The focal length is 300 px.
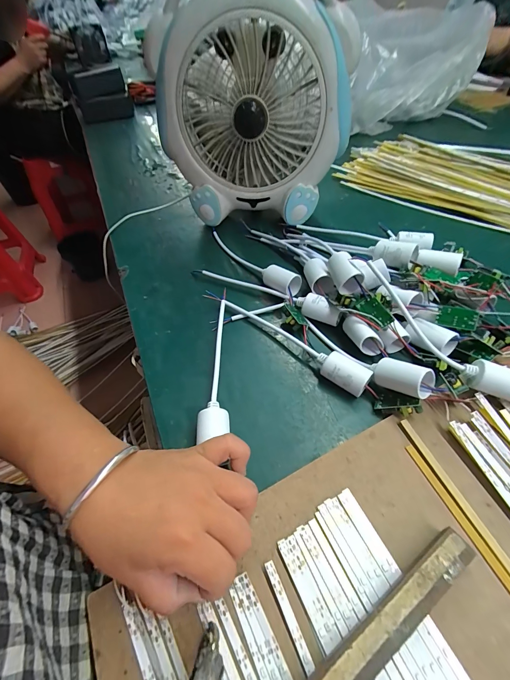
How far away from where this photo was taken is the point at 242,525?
0.202 m

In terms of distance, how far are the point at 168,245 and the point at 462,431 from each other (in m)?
0.431

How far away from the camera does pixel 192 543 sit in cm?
17.2

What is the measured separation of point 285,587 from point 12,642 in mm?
152

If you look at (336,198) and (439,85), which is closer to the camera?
(336,198)

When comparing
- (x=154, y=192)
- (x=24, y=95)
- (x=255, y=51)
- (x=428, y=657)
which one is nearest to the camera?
(x=428, y=657)

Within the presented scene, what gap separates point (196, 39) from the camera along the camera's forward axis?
12.74 inches

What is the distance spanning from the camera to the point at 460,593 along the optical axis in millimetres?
199

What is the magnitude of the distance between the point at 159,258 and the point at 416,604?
45.0 centimetres

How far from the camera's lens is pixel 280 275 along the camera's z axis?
36.8 centimetres

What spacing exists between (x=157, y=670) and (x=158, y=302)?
333 millimetres

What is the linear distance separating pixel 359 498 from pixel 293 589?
0.258 ft

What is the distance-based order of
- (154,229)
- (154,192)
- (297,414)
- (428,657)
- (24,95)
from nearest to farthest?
(428,657) < (297,414) < (154,229) < (154,192) < (24,95)

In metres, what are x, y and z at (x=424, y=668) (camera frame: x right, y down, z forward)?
(0.102, 0.198, 0.183)

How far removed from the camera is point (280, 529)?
23.0cm

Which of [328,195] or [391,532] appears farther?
[328,195]

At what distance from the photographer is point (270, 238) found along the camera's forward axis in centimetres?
45.0

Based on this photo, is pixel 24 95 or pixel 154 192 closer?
pixel 154 192

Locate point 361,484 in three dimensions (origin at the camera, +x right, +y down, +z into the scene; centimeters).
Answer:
(8.6, 11.7, 24.6)

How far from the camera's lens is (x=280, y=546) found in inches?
8.67

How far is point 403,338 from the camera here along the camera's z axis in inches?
12.12

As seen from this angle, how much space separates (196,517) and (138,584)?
52mm

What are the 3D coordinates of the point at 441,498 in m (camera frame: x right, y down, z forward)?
(0.145, 0.123, 0.236)
